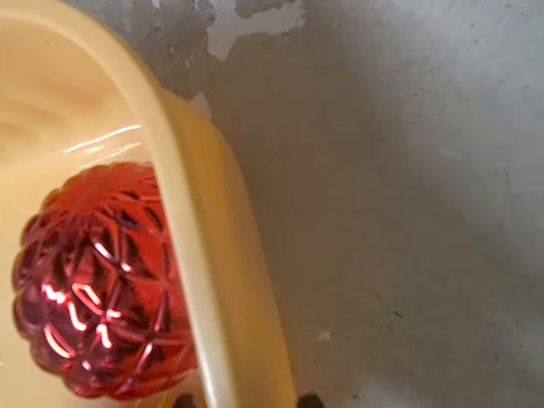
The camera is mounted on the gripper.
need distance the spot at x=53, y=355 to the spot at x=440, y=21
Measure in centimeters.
12.9
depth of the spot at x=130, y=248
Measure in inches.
4.3
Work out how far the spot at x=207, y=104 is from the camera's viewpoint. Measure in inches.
5.9
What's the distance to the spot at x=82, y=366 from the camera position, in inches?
4.4
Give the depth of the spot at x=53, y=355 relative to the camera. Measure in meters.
0.113
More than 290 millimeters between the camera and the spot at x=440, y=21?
no
